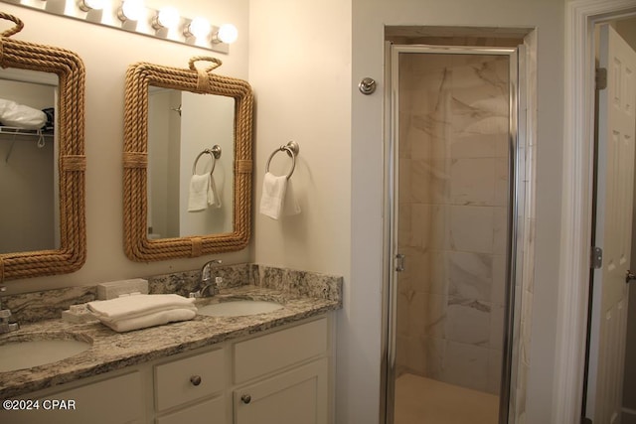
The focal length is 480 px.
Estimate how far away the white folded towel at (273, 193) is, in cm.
209.2
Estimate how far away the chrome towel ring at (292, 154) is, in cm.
215.0
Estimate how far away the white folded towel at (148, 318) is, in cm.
161.8
